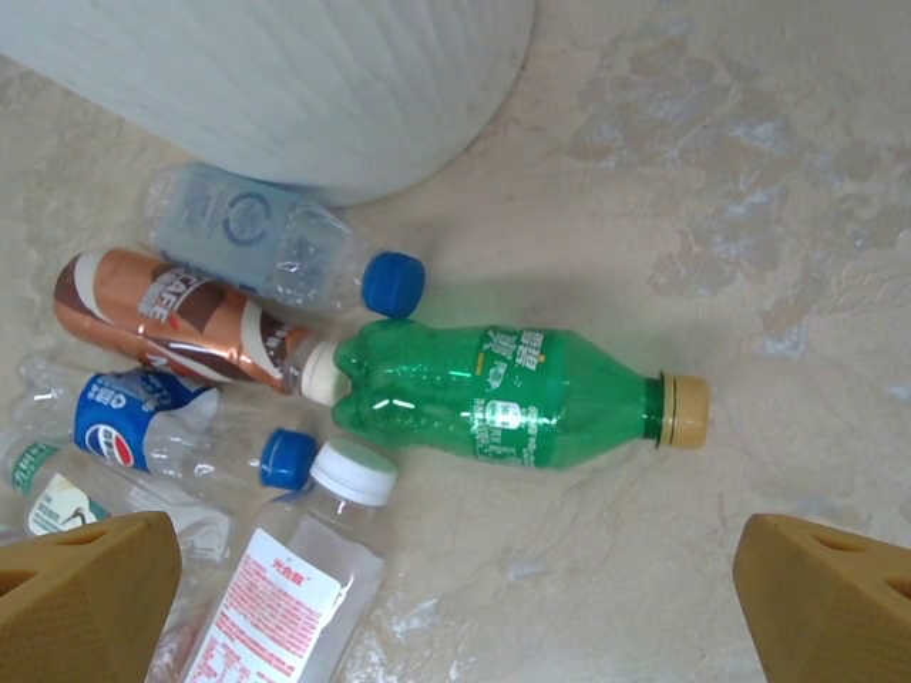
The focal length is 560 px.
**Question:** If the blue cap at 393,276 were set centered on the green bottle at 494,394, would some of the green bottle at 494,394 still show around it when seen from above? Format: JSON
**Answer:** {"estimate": "yes"}

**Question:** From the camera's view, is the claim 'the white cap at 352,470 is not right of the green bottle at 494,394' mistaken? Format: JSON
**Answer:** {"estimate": "no"}

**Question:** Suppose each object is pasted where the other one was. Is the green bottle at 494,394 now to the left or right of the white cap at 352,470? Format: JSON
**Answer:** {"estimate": "left"}

